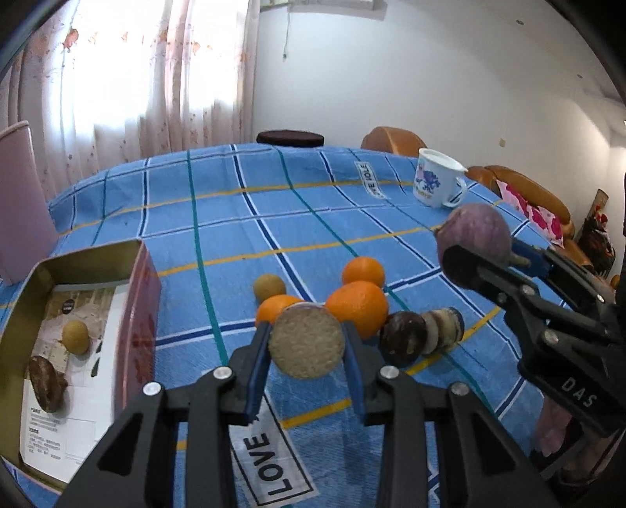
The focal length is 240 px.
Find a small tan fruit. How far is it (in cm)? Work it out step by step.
Position in the image: (268, 287)
Edges: (253, 292), (283, 281)
Apparent size = √((283 - 253)² + (292 - 281)²) = 32 px
True size ≈ 2.5 cm
Distance from the camera = focal length × true size / apparent size = 240 × 2.5 / 32 = 18.8 cm
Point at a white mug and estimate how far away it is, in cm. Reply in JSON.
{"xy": [436, 184], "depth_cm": 37.8}
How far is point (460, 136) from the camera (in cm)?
192.1
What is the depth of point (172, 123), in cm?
105.8
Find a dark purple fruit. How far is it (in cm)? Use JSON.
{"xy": [403, 338], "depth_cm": 14.5}
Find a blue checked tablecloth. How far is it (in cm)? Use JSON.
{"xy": [235, 219], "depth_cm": 28.6}
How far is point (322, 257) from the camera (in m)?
0.24
